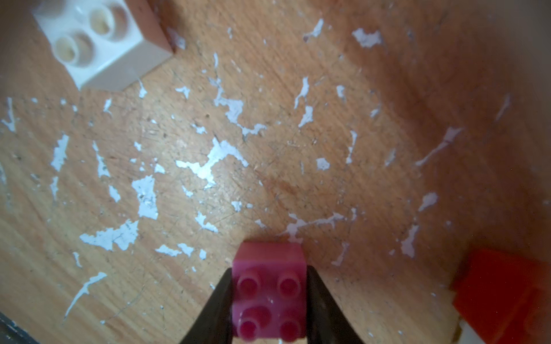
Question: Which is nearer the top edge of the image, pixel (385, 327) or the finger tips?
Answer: the finger tips

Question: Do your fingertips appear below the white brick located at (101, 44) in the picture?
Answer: yes

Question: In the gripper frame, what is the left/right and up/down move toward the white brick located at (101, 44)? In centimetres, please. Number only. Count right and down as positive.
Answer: [-6.5, -9.4]

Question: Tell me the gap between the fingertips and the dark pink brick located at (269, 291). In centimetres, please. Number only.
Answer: 1.0

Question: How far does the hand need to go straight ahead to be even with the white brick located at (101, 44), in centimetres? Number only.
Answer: 2.2

